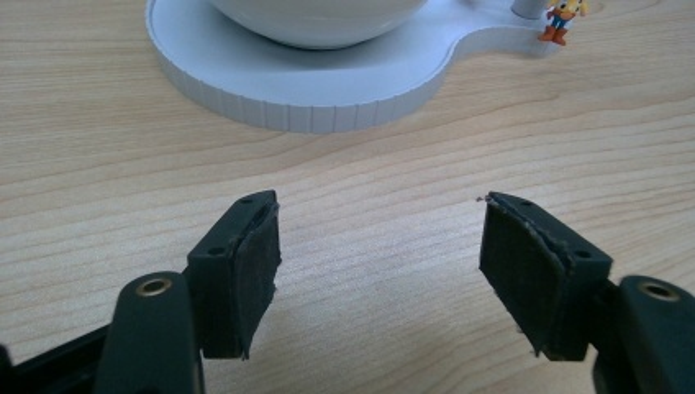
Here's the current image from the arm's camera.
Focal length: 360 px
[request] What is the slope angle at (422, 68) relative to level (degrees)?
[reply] approximately 1 deg
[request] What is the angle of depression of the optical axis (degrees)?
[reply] approximately 54 deg
